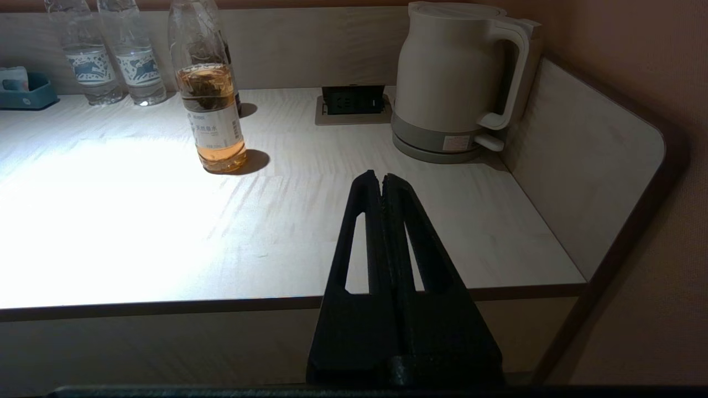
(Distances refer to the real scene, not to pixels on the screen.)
Distance from point <243, 281> to point <151, 362>? Answer in a sentence. -> That's roughly 13.9 centimetres.
depth of point <307, 283>
Tell me briefly. -> Roughly 33.9 centimetres.
the depth at point <151, 362>? Answer in a sentence. -> The camera is 36.5 centimetres from point <151, 362>.
the depth at point <243, 281>? Tell me briefly. -> Depth: 34.0 centimetres.
Distance of point <86, 42> relative to point <171, 36>? Answer in a sentence. -> I get 35.9 centimetres.
Please tell me the depth of point <341, 69> as seen from the camera. Answer in a sentence. -> It's roughly 71.9 centimetres from the lens.
Is point <488, 240> nearer than 24 centimetres to the camera or not? Return a boolean. -> false
Of the two, point <171, 36> and point <86, 42>, which one is farther back? Answer in a sentence. -> It's point <86, 42>.
